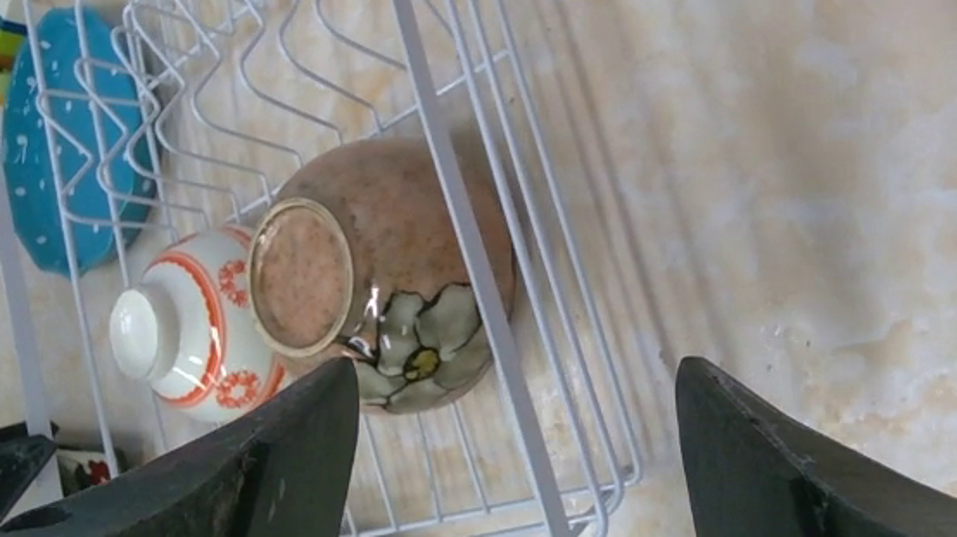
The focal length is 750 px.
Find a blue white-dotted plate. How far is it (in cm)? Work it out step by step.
Position in the image: (28, 161)
Opposite edges: (49, 12), (96, 263)
Size in pixels = sqrt((96 - 49)^2 + (263 - 12)^2) = 255 px
Real size ≈ 19.1 cm
Distance from the camera = focal length * real size / size in pixels = 750 * 19.1 / 255 = 56.2 cm
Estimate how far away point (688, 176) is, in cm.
31.3
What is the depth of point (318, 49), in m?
0.43
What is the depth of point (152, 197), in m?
0.51
